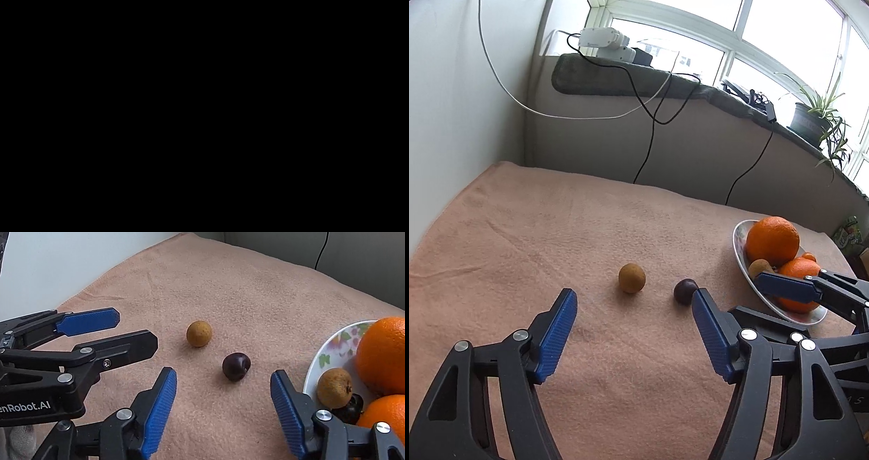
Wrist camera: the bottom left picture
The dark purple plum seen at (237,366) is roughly 0.022 m across.
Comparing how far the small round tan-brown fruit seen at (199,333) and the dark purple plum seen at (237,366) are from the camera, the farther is the small round tan-brown fruit.
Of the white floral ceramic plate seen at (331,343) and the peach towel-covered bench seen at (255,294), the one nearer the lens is the white floral ceramic plate.
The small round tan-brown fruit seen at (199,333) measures 0.026 m across.
